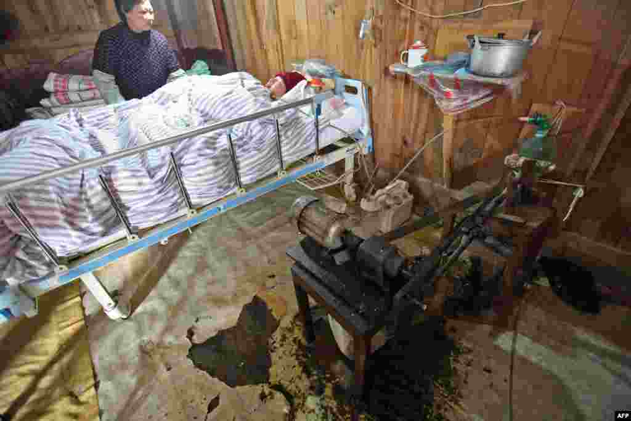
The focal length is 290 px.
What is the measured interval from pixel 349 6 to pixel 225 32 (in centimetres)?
187

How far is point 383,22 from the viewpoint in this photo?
89.1 inches

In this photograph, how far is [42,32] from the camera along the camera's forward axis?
9.92ft

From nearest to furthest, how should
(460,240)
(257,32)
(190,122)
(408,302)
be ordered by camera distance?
(408,302), (460,240), (190,122), (257,32)

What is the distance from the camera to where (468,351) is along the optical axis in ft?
5.60

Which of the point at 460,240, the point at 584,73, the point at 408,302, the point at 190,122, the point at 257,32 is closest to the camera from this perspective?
the point at 408,302

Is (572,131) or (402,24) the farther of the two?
(402,24)

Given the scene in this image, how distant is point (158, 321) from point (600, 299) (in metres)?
2.99

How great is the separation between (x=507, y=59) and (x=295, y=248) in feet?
4.80

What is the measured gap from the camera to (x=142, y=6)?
284cm

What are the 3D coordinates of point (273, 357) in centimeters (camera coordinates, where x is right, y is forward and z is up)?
(-26, 177, -90)

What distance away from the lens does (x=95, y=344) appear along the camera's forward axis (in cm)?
193

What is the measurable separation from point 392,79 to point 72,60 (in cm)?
343

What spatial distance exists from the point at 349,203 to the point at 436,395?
188 cm

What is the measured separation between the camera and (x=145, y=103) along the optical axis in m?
2.46

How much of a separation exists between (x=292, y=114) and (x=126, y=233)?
4.36 feet

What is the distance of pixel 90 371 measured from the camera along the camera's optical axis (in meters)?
1.79

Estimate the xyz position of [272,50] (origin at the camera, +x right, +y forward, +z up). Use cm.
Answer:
(-51, 340, 188)

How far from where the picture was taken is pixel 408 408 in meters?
1.49

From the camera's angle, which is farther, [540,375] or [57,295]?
[57,295]

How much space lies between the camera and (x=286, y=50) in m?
3.24

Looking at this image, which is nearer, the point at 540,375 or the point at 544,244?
the point at 540,375

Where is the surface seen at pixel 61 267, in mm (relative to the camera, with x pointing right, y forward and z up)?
(-1289, 1464, -287)
